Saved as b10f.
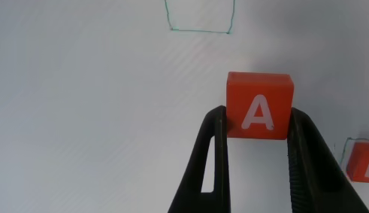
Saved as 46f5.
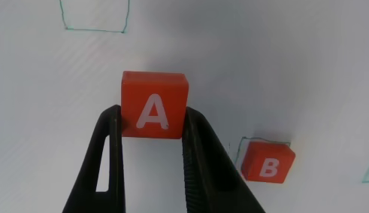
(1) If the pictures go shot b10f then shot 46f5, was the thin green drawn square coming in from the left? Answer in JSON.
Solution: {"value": "no"}
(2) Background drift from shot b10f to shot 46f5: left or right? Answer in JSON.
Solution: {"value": "left"}
